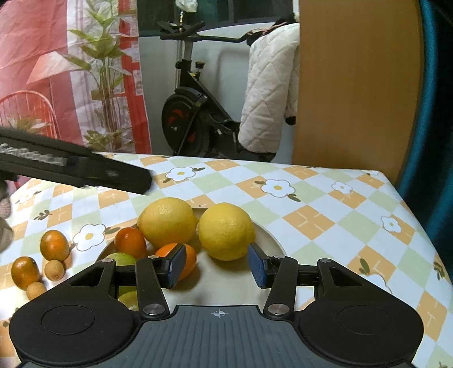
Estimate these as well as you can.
If we cropped this photo down to only its right half, would the small brownish fruit at (54,270) still be in it?
No
Which side of the small brownish fruit at (54,270), right or left as the camera sees it, would you poke so that it slides closer to the lemon at (225,226)?
Left
Which side of the frame, right or left, would you cut away to lose the small round fruit at (54,247) while keeping the lemon at (225,226)?
Left
